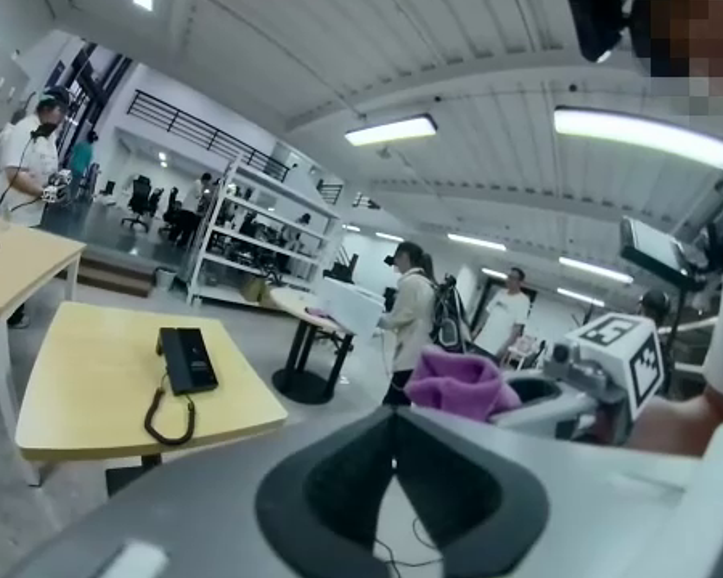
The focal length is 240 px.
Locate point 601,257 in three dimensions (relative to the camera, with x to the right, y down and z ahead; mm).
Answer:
(3994, -545, 2941)

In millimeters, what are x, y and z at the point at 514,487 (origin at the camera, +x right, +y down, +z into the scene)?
(42, 57, 49)

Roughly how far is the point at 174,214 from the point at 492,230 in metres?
6.88

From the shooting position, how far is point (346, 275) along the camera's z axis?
2981 mm

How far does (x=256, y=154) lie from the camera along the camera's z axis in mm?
7776

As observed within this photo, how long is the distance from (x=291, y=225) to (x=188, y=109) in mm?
6755

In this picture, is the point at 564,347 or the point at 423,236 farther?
the point at 423,236

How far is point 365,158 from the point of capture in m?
3.65

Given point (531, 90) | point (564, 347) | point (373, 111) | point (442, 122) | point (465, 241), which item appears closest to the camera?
point (564, 347)

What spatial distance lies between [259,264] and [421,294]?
277.1 cm

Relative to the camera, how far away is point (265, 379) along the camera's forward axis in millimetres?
2017

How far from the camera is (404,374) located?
1.27 m

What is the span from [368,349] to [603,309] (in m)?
4.48

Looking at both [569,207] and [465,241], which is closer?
[569,207]

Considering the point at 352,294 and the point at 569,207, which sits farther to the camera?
the point at 569,207

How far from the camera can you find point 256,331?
2924mm

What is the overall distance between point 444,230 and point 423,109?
9.818 feet

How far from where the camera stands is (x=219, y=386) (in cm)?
59.9

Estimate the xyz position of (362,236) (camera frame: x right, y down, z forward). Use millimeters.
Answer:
(10, -1289, 5913)

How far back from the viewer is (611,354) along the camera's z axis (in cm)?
13.6

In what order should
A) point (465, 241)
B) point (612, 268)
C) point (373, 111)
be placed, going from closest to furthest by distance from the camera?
point (373, 111) → point (612, 268) → point (465, 241)

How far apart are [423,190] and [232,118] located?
7289mm

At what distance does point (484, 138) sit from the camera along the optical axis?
2069 mm
